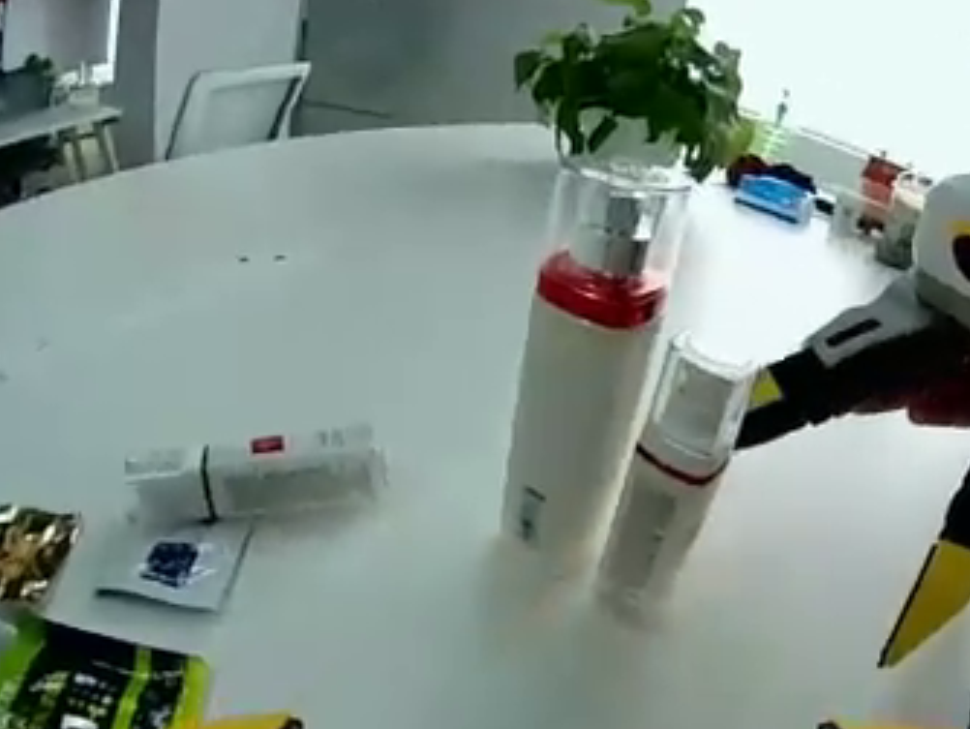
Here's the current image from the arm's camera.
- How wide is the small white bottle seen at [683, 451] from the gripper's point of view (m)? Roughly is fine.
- Approx. 0.03 metres.
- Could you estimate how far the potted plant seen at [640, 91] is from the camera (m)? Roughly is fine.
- Approx. 0.75 metres.
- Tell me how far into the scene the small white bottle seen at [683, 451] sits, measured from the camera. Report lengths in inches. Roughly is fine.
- Approx. 8 inches.
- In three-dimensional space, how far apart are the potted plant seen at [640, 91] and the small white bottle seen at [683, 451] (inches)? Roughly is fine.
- Approx. 30 inches.
